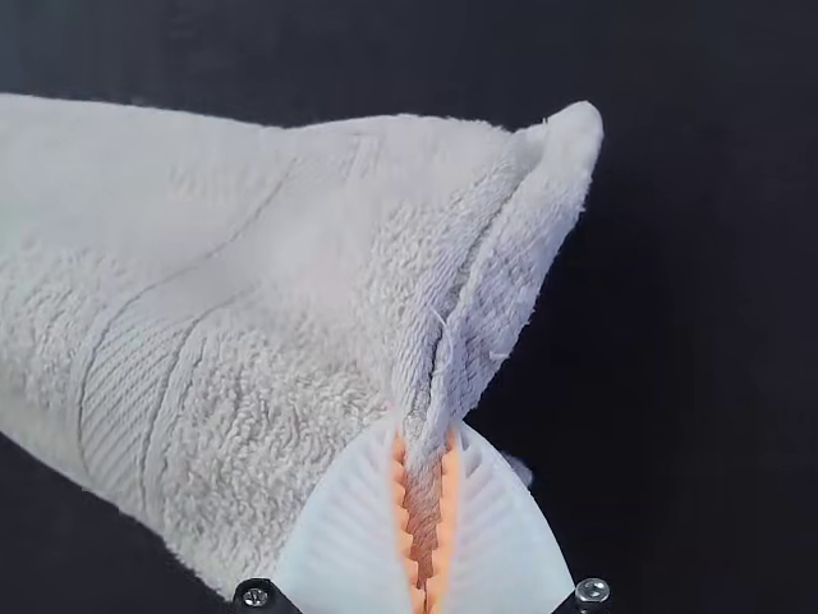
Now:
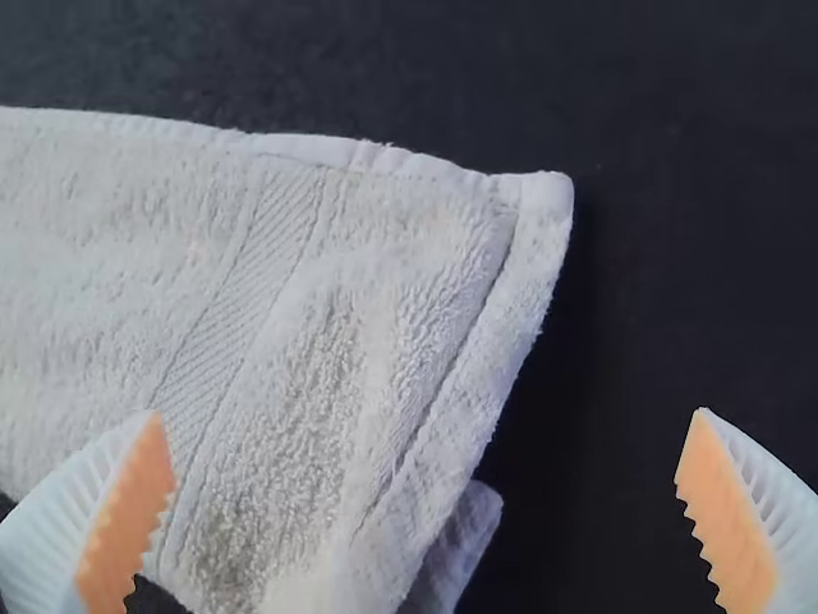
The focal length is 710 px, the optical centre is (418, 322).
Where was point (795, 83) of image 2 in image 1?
[803, 88]
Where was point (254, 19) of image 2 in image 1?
[290, 19]
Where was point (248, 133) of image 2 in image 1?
[283, 124]
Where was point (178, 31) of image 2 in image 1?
[214, 28]
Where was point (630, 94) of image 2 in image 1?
[648, 95]
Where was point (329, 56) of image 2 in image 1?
[362, 55]
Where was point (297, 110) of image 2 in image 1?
[330, 103]
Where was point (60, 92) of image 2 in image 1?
[95, 83]
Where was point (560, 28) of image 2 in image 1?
[582, 34]
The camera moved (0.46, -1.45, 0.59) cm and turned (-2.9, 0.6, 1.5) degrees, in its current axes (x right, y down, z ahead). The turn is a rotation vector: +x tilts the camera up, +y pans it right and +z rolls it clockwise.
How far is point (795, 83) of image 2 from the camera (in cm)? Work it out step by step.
Match in image 1: (803, 88)
Lens distortion: too large to triangulate
Estimated depth ~ 17.1 cm
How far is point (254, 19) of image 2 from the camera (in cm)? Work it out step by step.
Match in image 1: (290, 19)
Lens distortion: too large to triangulate
Estimated depth ~ 21.2 cm
